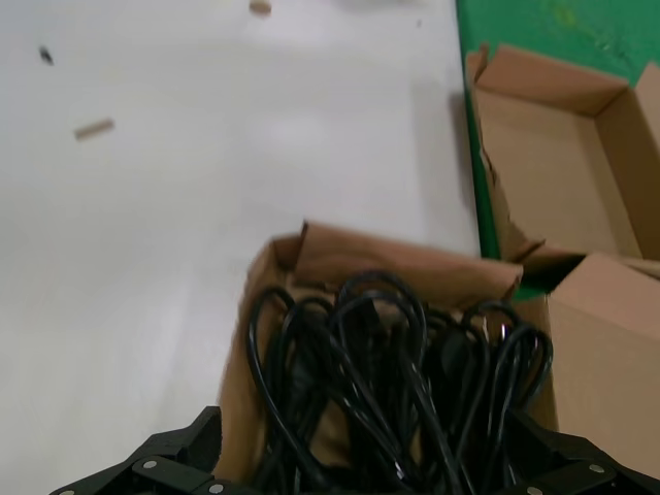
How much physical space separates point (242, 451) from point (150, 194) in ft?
0.70

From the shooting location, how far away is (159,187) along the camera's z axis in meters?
0.34

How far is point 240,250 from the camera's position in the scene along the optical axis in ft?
1.08

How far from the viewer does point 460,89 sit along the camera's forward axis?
0.48 meters

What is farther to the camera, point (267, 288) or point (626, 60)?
point (626, 60)

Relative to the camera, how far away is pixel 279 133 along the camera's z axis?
390 mm

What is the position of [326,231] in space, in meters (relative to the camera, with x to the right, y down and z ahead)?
(-0.004, -0.013, 0.284)

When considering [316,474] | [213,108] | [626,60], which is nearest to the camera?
[316,474]

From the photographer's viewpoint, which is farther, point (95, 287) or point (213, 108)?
point (213, 108)

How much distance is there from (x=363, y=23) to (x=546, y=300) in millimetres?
386

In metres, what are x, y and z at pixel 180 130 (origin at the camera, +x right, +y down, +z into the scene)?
(-0.138, -0.109, 0.368)

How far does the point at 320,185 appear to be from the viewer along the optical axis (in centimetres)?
37.3

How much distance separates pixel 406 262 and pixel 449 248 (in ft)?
0.29

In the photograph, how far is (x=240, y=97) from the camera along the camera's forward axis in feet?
1.31

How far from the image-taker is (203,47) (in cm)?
41.8

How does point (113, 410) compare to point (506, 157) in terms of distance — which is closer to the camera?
point (113, 410)

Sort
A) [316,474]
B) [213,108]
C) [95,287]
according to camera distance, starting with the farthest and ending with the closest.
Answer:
[213,108] > [95,287] > [316,474]

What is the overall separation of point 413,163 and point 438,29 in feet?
0.77

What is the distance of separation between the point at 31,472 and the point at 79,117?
27.7 cm

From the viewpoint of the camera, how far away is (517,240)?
0.33 m

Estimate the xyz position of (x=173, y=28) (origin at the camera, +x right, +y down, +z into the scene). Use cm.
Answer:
(-16.7, -23.4, 42.3)

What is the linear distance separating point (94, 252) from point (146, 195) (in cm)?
6.1

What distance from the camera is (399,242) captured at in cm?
29.5
